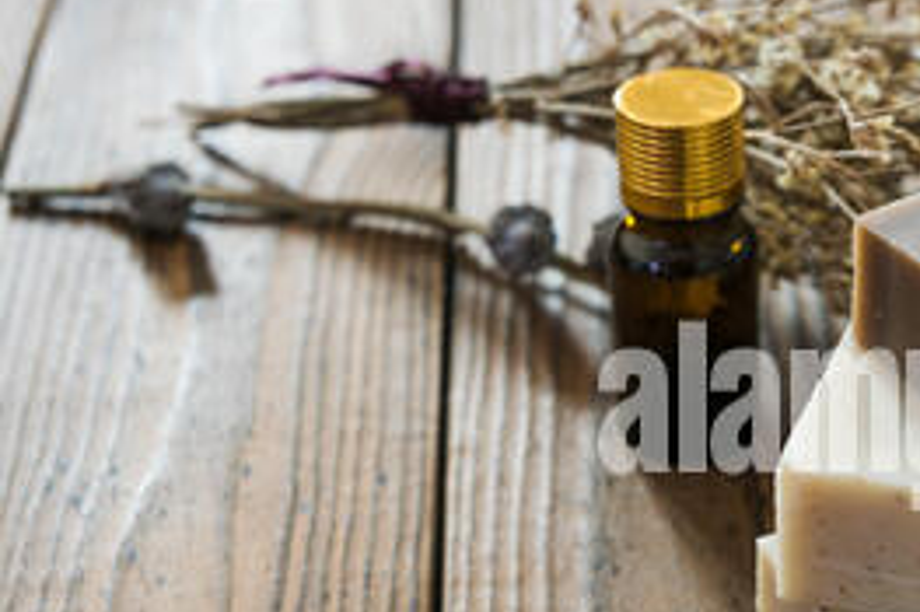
Tell me if the gold bottle cap @ (680,145) would slide into a 4cm opening without touching the sides. True or false?
=> true
Distance, the gold bottle cap @ (680,145) to the dried flower bunch @ (806,71) in centimeters?
=> roughly 4.2cm
Any idea how wide the dark glass bottle @ (683,236) is in centimeters?
=> roughly 2.3cm
Determine the length of the dark glass bottle @ (683,236). [centimeters]
=> roughly 6.5cm
